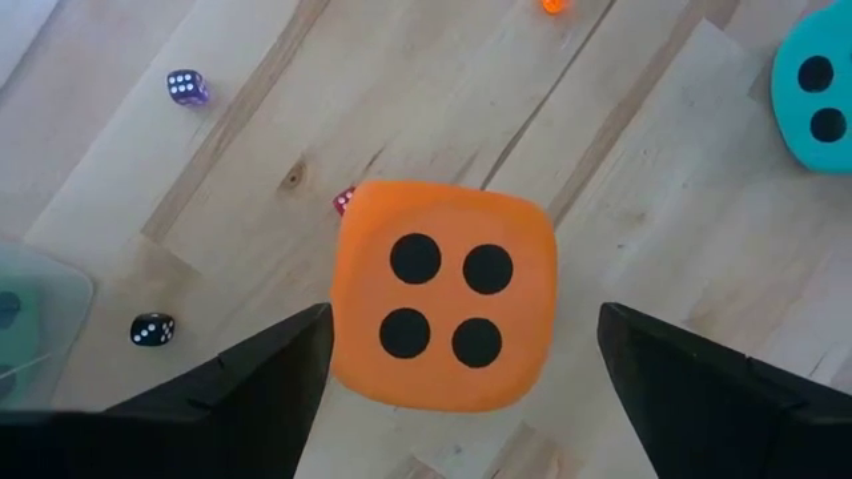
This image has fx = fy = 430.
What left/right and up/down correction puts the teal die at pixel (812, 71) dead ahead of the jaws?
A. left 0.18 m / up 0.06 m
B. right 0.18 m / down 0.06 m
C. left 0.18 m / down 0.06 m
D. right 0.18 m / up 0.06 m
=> D. right 0.18 m / up 0.06 m
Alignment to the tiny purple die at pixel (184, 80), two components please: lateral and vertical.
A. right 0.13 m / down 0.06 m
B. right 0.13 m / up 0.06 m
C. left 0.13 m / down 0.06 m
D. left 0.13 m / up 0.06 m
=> D. left 0.13 m / up 0.06 m
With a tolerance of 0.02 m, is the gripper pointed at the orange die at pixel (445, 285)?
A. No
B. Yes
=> B. Yes
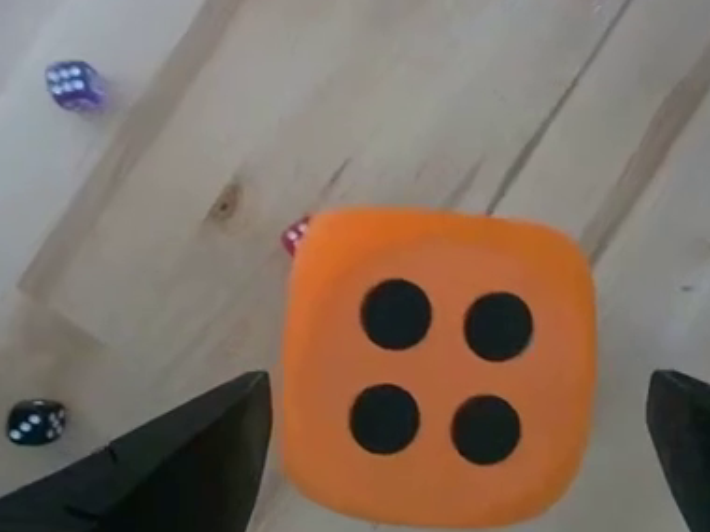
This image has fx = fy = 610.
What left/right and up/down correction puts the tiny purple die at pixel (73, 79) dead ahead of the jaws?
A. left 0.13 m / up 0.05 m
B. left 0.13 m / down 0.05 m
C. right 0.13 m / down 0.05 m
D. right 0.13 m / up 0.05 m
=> A. left 0.13 m / up 0.05 m
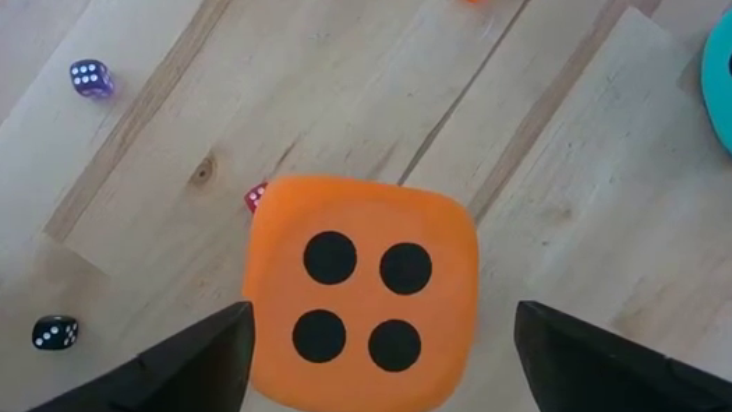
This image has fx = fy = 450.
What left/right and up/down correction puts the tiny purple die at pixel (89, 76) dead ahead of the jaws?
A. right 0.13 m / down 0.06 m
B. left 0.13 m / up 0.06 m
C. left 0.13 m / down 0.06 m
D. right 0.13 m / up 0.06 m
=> B. left 0.13 m / up 0.06 m
